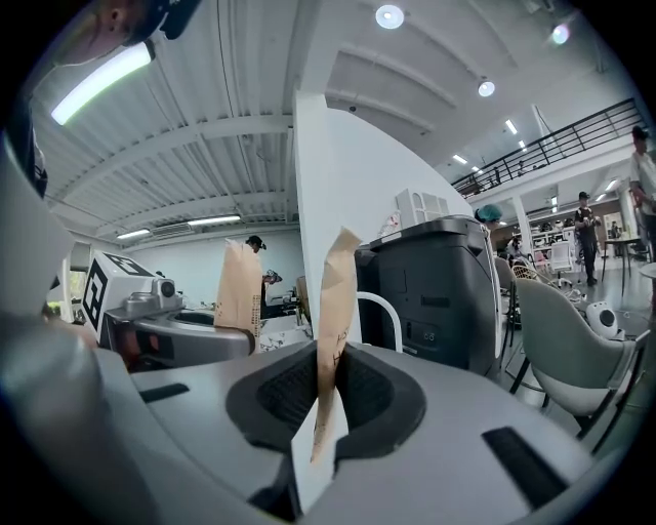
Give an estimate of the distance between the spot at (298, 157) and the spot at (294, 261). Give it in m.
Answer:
From the spot at (298, 157) to the spot at (294, 261) it is 3.19 m.
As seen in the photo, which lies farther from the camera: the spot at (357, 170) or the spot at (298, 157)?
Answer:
Of the spot at (357, 170) and the spot at (298, 157), the one sitting further away is the spot at (357, 170).
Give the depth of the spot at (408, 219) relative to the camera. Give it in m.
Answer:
In this image, the depth of the spot at (408, 219) is roughly 1.98 m.
